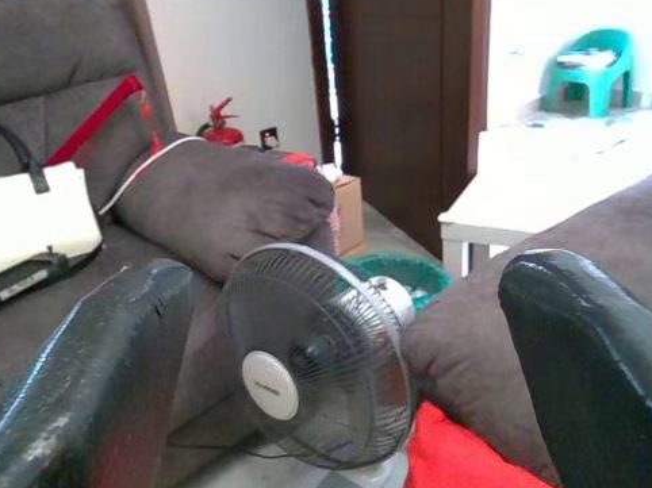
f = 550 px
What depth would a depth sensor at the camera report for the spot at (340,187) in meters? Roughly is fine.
1.31 m.

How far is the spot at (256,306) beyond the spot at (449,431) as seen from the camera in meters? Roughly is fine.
0.22 m.

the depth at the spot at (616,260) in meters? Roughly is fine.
0.63 m.

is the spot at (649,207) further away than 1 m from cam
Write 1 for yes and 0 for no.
0

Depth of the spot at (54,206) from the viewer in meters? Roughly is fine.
1.02 m.

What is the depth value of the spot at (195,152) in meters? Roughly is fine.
1.17 m.

